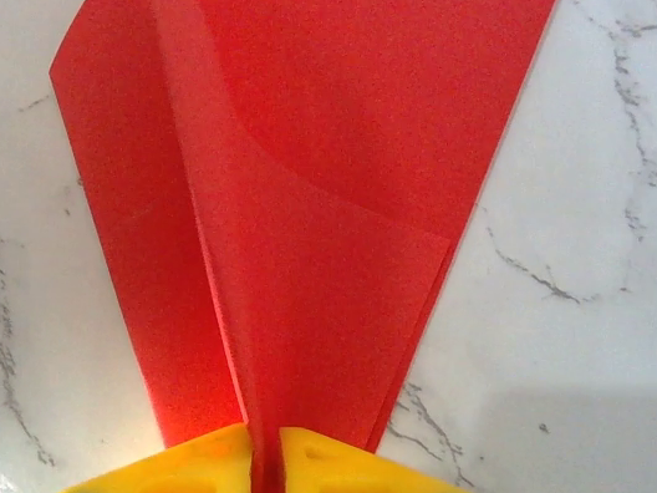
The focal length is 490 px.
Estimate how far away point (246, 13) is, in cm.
10.9
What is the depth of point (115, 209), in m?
0.103
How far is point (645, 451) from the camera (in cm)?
9.4
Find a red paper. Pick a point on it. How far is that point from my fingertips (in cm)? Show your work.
Where the fingertips would meet: pixel (270, 450), depth ≈ 9.3 cm
Red paper: pixel (285, 123), depth ≈ 10.4 cm
Ahead = object depth - fingertip depth = 10.4 - 9.3 = 1.1 cm
Right of the fingertips ≈ 0.3 cm
Down from the fingertips ≈ -6.5 cm
Straight-line distance = √(ahead² + right² + down²) = √(1.1² + 0.3² + (-6.5)²) = 6.6 cm
